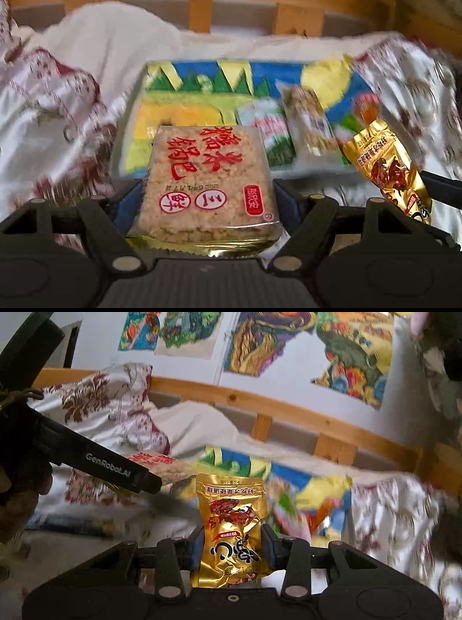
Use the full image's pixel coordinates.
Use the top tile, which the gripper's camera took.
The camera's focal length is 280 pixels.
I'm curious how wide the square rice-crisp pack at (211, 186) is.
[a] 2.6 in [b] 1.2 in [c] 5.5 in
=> [a]
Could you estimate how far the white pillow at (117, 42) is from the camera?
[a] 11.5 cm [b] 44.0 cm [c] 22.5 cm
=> [b]
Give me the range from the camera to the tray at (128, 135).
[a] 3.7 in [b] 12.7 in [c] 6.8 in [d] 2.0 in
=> [b]
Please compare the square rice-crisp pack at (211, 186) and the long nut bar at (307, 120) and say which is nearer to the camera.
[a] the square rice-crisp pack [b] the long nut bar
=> [a]
